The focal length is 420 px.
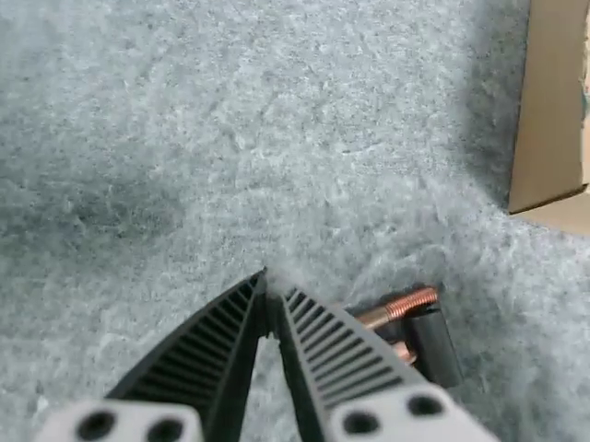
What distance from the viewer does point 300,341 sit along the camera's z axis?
10.1 cm

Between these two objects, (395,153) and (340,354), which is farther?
(395,153)

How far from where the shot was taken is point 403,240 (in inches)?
8.40

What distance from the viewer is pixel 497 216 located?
0.736 feet

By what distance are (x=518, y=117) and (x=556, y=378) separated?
143mm

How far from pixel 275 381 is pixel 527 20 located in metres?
0.262

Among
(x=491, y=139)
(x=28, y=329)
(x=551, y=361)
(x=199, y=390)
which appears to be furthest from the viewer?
(x=491, y=139)

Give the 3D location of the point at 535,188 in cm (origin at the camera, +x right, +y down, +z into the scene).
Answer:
(11.9, -1.6, 20.7)

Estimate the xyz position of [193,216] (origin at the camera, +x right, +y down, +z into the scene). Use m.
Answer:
(-0.050, -0.002, 0.201)

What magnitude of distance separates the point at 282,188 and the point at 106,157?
87 mm

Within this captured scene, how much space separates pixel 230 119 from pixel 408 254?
0.115 meters

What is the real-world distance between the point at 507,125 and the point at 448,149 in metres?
0.041

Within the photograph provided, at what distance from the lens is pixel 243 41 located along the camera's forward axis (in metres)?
0.228

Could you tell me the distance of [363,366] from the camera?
89 mm

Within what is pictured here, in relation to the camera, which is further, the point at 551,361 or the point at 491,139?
the point at 491,139

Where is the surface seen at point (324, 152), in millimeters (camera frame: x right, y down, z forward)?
(15, -36, 219)

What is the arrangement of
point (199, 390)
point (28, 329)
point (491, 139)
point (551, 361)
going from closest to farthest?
point (199, 390), point (28, 329), point (551, 361), point (491, 139)

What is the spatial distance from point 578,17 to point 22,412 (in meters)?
0.316

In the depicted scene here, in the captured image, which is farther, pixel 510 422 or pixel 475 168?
pixel 475 168

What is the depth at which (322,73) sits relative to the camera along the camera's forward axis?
23.0 centimetres

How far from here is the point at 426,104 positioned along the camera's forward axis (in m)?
0.235

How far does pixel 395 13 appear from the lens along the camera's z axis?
0.247 metres

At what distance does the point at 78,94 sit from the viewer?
0.208 m
